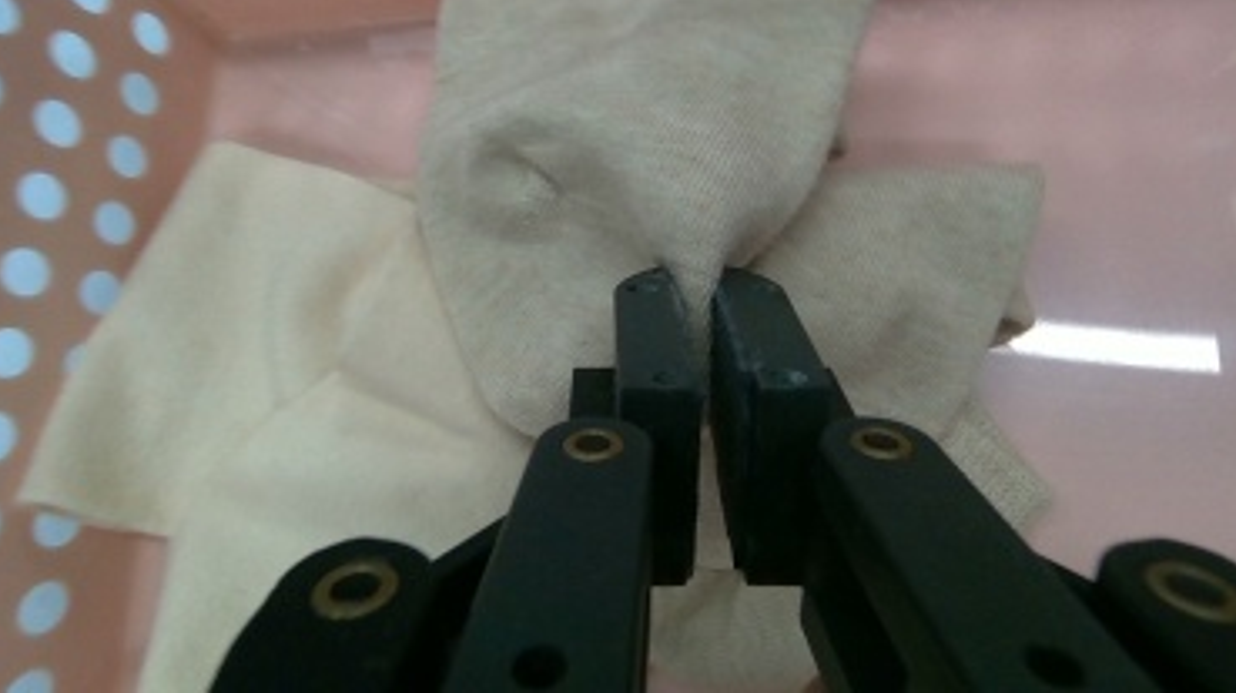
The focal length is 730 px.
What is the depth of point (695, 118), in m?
0.094
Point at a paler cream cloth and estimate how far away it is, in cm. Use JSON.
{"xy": [279, 423], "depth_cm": 13.5}
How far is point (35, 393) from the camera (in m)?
0.134
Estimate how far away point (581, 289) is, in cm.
10.7
